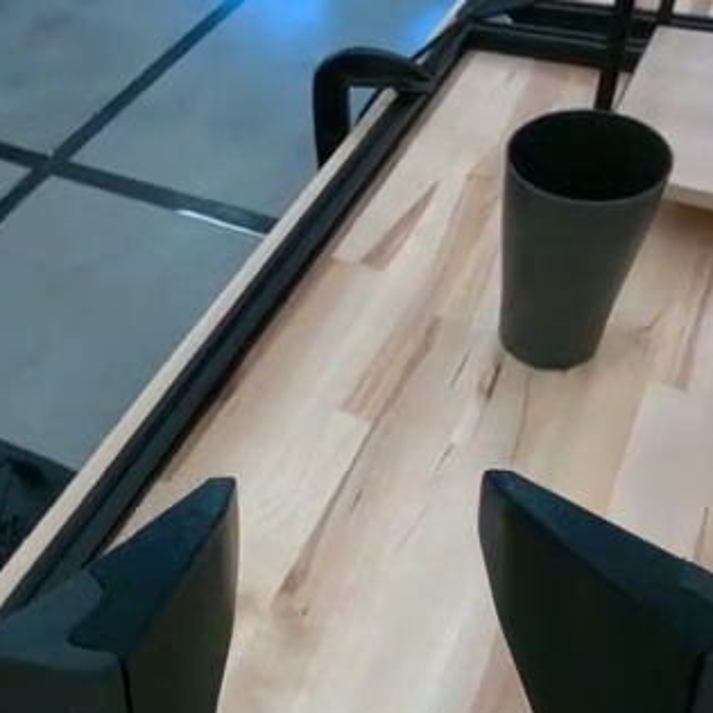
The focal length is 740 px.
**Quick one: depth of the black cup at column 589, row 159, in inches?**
Roughly 15.4 in from the viewpoint.

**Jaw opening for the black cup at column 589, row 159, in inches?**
2.5 in wide.

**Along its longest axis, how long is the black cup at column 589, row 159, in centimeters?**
I make the black cup at column 589, row 159 about 14.1 cm.

